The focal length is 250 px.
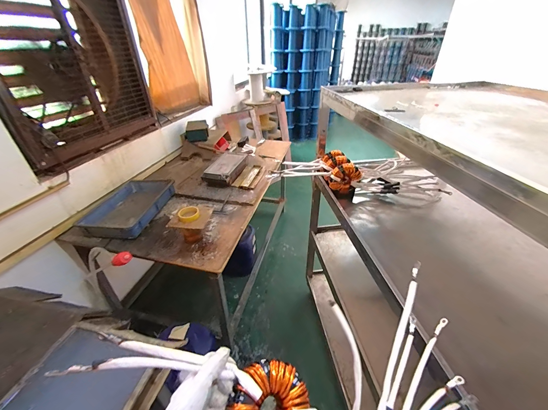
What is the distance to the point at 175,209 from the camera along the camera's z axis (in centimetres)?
141.2

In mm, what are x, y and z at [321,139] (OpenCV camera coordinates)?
(244, -335, 1247)

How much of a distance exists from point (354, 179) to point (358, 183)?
3.0 cm

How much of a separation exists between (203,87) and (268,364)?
2595mm

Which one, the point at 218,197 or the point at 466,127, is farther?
the point at 218,197

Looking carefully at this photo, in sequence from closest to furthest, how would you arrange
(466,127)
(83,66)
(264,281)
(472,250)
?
(466,127) < (472,250) < (83,66) < (264,281)

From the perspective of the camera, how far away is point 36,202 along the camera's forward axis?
106.3cm

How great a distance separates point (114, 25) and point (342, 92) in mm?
1288

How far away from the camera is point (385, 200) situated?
1157 mm

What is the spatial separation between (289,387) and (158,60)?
2.156 metres

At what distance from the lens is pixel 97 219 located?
4.131 feet

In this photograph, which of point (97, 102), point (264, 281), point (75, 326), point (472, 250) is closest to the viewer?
point (75, 326)

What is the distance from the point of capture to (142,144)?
1.673 metres

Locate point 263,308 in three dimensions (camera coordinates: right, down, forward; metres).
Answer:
(-0.074, 0.752, 1.774)

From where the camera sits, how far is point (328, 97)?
3.386 feet

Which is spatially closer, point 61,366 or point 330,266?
point 61,366

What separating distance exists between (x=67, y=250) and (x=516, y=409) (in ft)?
5.925

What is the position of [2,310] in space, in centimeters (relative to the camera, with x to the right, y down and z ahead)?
(-92.1, 36.1, 83.4)

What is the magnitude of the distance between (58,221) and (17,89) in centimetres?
63.8

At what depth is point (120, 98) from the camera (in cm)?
148.6

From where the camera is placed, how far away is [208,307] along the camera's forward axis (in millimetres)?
1672

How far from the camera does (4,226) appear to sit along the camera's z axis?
94.7 centimetres

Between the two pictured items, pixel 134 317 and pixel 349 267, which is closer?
pixel 349 267
